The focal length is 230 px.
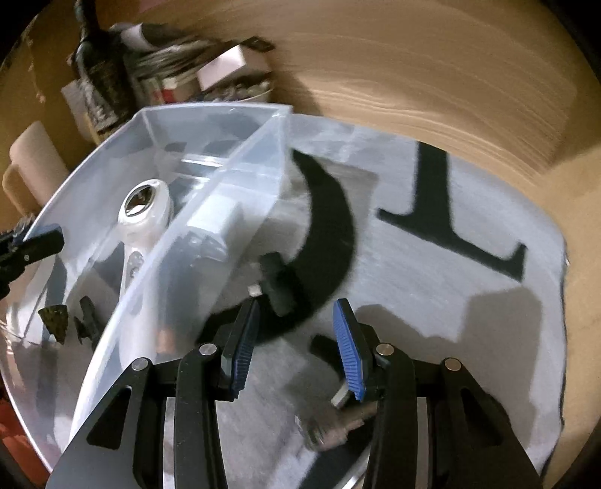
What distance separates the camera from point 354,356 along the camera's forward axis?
0.252 feet

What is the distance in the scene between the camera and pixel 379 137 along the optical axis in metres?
0.24

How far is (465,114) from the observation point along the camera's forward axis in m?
0.20

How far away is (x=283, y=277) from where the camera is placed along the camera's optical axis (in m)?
0.15

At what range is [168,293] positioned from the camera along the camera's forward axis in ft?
0.30

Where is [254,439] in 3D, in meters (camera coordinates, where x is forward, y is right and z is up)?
(0.095, -0.022, -0.106)

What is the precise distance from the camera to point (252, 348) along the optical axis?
0.09m

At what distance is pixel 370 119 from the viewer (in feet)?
0.90

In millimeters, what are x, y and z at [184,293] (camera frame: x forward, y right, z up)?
(106, -55, -22)

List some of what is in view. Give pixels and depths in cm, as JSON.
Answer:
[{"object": "grey mat", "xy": [432, 301], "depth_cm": 13.7}]

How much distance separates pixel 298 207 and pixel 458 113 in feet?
0.83

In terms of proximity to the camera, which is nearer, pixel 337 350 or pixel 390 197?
pixel 337 350

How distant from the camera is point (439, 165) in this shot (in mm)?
211

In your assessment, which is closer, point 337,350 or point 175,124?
point 337,350

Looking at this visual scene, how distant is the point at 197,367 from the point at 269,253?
0.343 feet

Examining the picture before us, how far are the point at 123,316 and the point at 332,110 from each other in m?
0.34

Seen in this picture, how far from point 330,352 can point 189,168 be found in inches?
8.31
